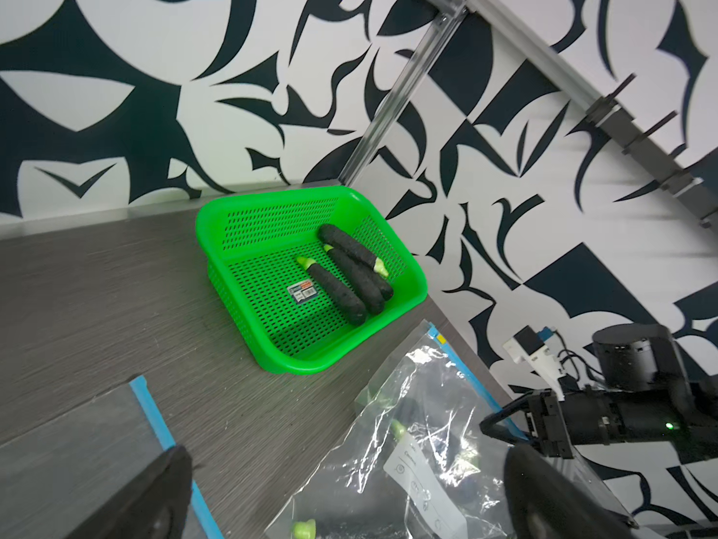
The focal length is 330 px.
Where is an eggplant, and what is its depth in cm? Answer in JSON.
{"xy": [331, 234], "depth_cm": 62.5}
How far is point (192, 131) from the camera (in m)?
0.47
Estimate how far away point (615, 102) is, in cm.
52.1
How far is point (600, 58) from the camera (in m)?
0.53
